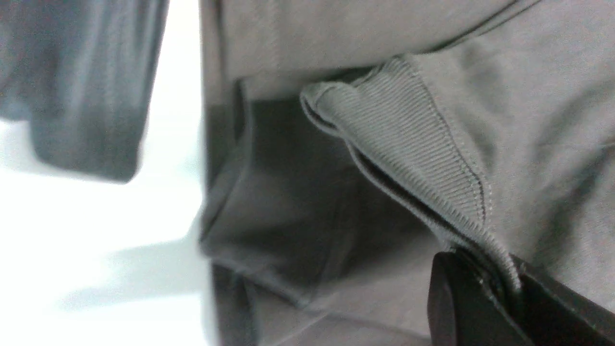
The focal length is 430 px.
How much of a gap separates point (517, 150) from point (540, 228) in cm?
4.7

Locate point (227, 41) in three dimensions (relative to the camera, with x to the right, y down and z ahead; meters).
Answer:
(-0.032, -0.054, 0.172)

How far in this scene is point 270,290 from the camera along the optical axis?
19.5 centimetres

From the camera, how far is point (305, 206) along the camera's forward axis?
19.5 centimetres

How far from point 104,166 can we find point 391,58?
12.4 cm

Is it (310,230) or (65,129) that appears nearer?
(65,129)

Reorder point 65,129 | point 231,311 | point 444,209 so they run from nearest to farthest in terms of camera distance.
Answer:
point 444,209
point 65,129
point 231,311

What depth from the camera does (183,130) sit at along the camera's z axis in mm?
175

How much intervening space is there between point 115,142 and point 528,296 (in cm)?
14.5

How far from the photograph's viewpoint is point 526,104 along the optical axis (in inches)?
8.55

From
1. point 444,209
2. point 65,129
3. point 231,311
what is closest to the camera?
point 444,209

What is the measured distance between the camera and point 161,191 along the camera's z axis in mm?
177

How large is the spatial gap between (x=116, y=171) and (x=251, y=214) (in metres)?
0.056

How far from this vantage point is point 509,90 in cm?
21.2

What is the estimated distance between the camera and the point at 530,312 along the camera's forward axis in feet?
0.297

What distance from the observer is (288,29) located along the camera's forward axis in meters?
0.178

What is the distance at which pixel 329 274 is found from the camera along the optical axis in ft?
0.651

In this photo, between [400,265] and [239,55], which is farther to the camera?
[400,265]

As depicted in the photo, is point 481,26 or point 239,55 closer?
point 239,55

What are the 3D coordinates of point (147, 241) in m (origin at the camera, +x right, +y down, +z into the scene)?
(-0.067, 0.026, 0.180)

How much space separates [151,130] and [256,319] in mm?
95

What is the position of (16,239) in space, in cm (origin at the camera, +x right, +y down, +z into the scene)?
(-11.2, 2.3, 16.7)

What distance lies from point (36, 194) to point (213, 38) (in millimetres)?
90
